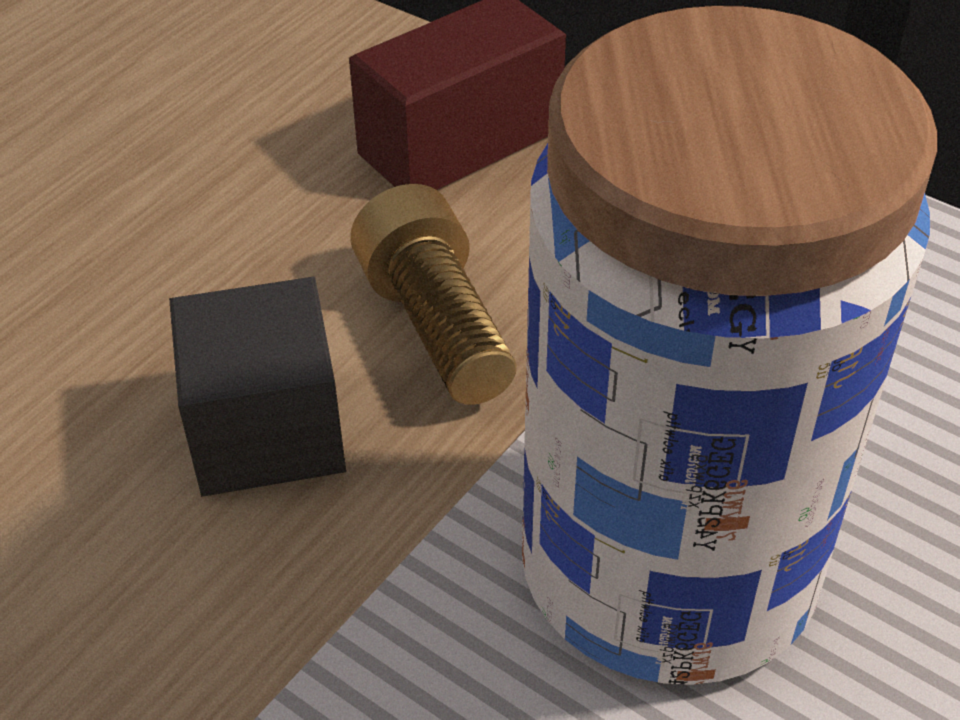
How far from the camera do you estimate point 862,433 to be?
26.7 cm

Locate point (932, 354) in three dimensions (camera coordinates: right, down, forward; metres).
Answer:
(0.126, -0.002, 0.386)

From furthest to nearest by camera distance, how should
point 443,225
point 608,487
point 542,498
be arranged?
1. point 443,225
2. point 542,498
3. point 608,487

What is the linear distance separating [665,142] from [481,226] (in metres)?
0.20

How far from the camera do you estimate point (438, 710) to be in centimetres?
31.2

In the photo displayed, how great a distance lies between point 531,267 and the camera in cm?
26.0

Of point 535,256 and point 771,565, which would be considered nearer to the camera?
point 535,256

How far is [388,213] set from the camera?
38.7 centimetres

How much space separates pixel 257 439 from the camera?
0.34m

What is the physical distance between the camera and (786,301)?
0.23 meters

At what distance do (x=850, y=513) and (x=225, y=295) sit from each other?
16.8 cm

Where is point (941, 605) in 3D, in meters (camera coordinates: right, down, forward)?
(0.110, 0.059, 0.330)

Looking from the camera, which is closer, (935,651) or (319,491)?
(935,651)

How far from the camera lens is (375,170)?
1.465 ft

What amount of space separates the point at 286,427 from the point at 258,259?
0.09 m

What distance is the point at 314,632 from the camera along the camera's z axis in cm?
32.9

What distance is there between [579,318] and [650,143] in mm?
33
